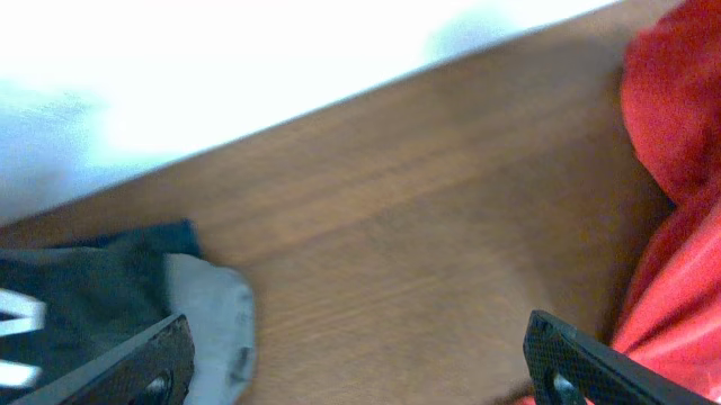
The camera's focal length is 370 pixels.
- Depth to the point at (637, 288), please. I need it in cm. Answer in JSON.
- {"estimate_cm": 32}
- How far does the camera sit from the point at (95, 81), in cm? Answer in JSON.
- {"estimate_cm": 31}
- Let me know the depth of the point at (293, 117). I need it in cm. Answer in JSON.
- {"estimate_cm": 44}
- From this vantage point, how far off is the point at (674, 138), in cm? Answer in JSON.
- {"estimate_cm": 35}
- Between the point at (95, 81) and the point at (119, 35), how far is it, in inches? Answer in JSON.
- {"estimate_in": 2}
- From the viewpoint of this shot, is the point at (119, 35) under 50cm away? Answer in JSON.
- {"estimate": true}
